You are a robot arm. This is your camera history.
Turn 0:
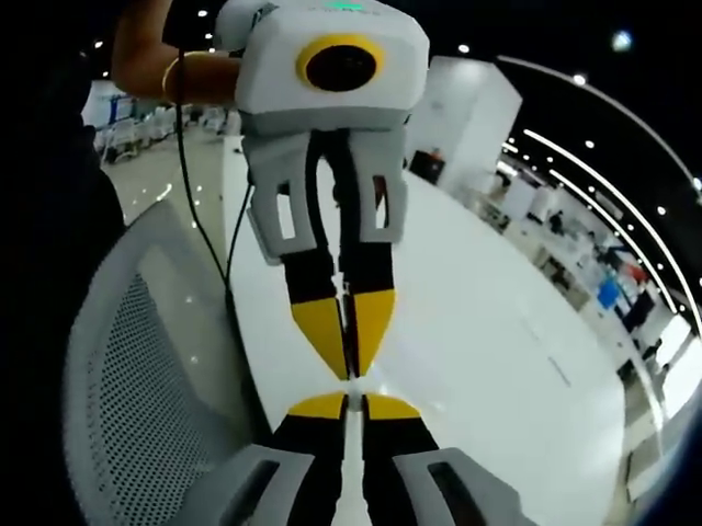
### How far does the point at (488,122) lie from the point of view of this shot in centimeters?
Roughly 179.4 centimetres.

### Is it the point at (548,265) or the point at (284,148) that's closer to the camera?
The point at (284,148) is closer.

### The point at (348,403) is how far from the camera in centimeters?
Its depth is about 9.7 centimetres.

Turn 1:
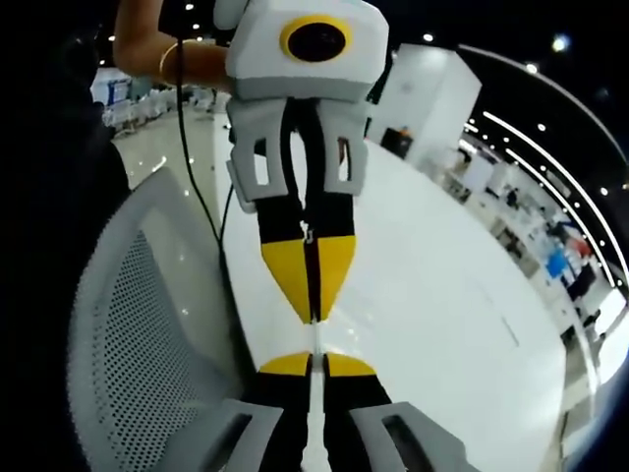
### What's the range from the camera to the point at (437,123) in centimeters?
Depth: 183.9 centimetres.

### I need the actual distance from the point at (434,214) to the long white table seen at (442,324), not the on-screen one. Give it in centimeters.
Close to 51.8 centimetres.

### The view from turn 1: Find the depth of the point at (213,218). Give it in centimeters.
Depth: 35.9 centimetres.

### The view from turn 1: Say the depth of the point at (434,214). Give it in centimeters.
Around 69.4 centimetres.

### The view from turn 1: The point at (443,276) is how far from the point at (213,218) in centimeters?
51.3 centimetres

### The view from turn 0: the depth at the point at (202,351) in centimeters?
Depth: 21.8 centimetres.

